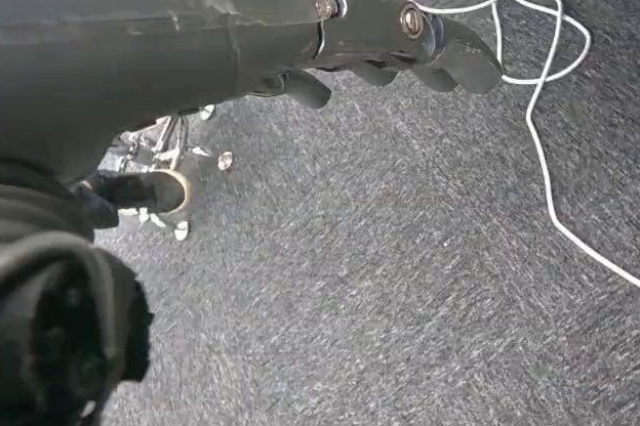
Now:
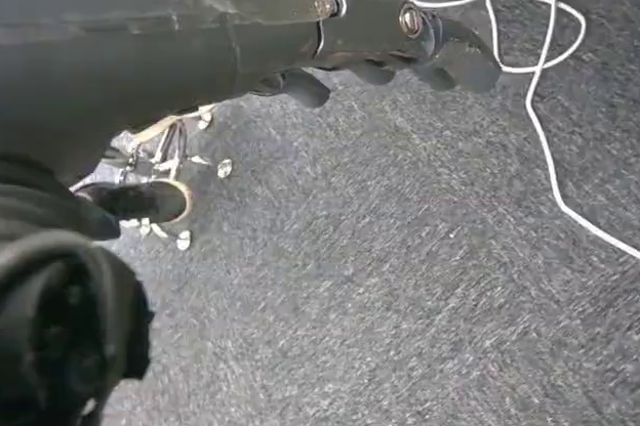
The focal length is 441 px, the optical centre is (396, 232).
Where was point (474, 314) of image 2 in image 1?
[463, 324]
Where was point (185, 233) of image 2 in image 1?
[183, 224]
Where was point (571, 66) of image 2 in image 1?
[574, 81]
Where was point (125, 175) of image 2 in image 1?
[126, 163]
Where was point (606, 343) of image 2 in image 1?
[590, 361]
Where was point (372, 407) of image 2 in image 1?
[359, 408]
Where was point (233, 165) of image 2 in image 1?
[233, 158]
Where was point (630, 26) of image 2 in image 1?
[634, 44]
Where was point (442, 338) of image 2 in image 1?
[430, 345]
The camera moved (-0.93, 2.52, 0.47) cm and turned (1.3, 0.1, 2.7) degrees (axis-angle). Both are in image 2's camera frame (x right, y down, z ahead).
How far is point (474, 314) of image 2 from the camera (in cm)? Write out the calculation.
In image 1: (463, 324)
Lens distortion: small
Without the rotation = (463, 324) rotated by (-1.3, -0.1, -2.7) degrees = (467, 331)
Shift in y = 331 - 314 = 17 px
Pixels from centre = 331 - 232 = 99 px
Depth = (focal length × move down - pixels from centre × move ahead) / shift = (441 × 2.52 - 99 × 0.47) / 17 = (1111.32 - 46.53) / 17 = 1064.79 / 17 = 62.6 cm
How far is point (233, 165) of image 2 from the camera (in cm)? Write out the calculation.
In image 1: (233, 158)
Lens distortion: small
Without the rotation = (233, 158) rotated by (-1.3, -0.1, -2.7) degrees = (230, 176)
Shift in y = 176 - 165 = 11 px
Pixels from centre = 176 - 232 = -56 px
Depth = (focal length × move down - pixels from centre × move ahead) / shift = (441 × 2.52 - (-56) × 0.47) / 11 = (1111.32 - (-26.32)) / 11 = 1137.64 / 11 = 103.4 cm
